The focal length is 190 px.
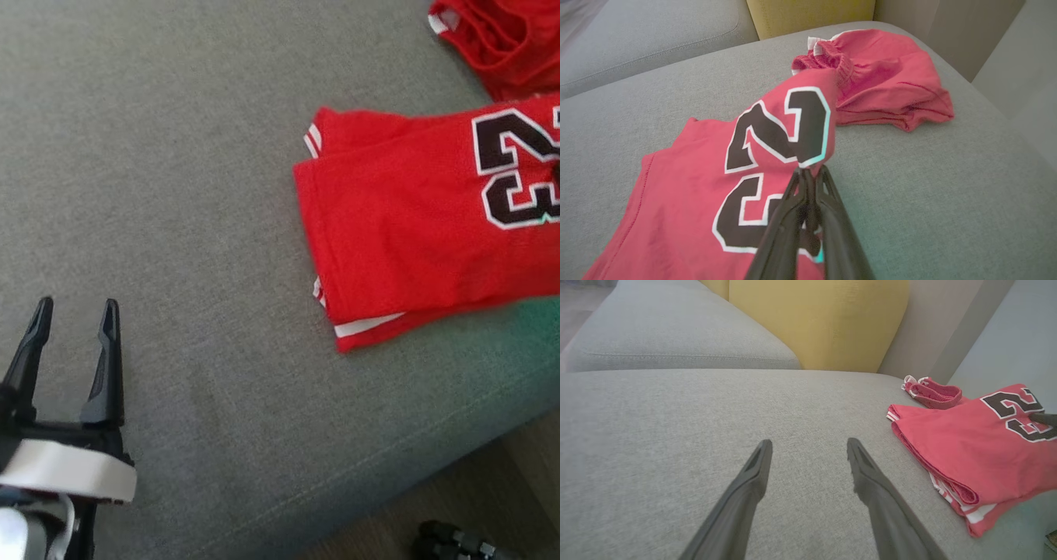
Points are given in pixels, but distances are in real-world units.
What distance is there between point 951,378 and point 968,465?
30.09 inches

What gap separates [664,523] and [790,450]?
11.3 centimetres

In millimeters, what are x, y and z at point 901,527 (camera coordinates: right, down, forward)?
(30, 32, 59)

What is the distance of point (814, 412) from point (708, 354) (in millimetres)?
351

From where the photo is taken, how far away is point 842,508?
16.1 centimetres

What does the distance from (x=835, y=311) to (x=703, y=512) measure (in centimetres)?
59.3

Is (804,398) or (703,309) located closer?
(804,398)

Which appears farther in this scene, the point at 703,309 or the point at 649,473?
the point at 703,309

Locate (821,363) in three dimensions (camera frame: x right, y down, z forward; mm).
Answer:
(43, -214, 634)

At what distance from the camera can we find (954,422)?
0.260m

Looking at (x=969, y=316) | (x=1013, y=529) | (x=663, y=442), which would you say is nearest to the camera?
(x=663, y=442)

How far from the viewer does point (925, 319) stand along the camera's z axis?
2.032ft

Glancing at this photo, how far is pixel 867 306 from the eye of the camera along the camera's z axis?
0.542 metres

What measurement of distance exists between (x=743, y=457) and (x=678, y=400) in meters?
0.113

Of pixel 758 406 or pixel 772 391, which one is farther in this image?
pixel 772 391

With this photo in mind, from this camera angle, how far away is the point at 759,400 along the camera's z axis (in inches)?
9.94

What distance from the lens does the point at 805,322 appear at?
639 millimetres

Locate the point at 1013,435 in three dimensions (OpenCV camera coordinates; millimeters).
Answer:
(262, 9, 228)

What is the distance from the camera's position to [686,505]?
12.9 cm

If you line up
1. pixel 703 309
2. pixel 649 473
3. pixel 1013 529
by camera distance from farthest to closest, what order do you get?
pixel 703 309 → pixel 1013 529 → pixel 649 473

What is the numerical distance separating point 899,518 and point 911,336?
0.777 m

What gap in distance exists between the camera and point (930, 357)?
63.4 cm

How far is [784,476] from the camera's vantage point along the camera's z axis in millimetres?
168
